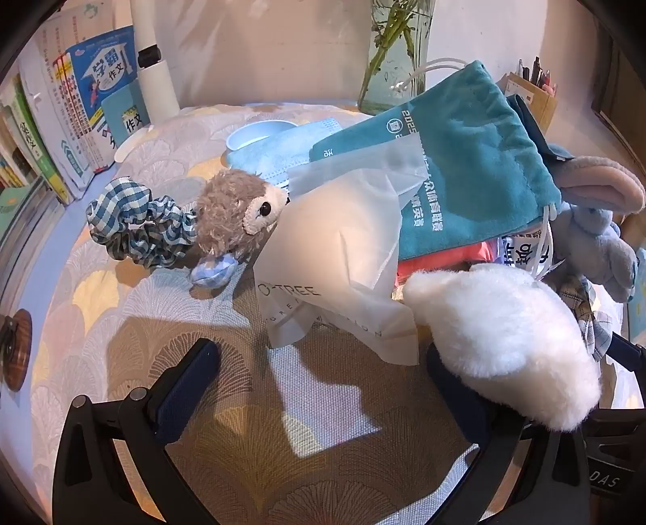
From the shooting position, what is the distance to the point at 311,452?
0.083 metres

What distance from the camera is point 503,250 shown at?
106 millimetres

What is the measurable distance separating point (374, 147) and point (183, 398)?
14.9 cm

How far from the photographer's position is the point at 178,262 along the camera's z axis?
0.444 ft

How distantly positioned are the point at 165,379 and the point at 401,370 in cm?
9.8

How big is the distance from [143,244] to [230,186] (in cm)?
5.0

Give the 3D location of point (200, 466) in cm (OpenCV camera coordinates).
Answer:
(-5.3, 8.8, 7.5)

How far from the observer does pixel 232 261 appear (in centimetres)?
10.2

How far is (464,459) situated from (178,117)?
16.22 inches

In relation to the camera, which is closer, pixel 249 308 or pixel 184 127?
pixel 249 308

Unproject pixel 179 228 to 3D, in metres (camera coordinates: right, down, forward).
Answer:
(-0.067, -0.020, 0.103)

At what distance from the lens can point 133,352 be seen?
0.337 ft

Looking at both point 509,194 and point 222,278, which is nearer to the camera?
point 509,194

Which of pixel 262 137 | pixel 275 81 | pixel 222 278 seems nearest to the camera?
pixel 222 278

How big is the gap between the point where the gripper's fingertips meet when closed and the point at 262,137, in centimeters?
19.0

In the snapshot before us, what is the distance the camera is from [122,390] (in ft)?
0.294

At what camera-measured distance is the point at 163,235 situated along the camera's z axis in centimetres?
9.8

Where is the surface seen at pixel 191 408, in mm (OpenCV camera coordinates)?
(-48, 52, 73)

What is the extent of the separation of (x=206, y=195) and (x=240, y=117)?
0.738 feet

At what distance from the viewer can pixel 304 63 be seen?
0.270 m

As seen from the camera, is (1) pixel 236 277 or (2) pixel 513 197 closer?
(2) pixel 513 197

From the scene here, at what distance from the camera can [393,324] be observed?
0.069m

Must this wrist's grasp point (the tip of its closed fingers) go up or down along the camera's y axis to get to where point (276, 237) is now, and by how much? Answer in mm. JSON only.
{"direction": "up", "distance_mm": 46}

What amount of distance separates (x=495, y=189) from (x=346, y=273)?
71 mm

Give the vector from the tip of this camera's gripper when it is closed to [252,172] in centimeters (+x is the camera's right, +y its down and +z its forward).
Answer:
(-4.5, -10.1, 2.4)

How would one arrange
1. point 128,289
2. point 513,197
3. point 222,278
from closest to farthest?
point 513,197 < point 222,278 < point 128,289

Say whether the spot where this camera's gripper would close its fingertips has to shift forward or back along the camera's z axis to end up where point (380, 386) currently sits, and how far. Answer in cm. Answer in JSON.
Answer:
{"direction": "back", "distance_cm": 3.1}
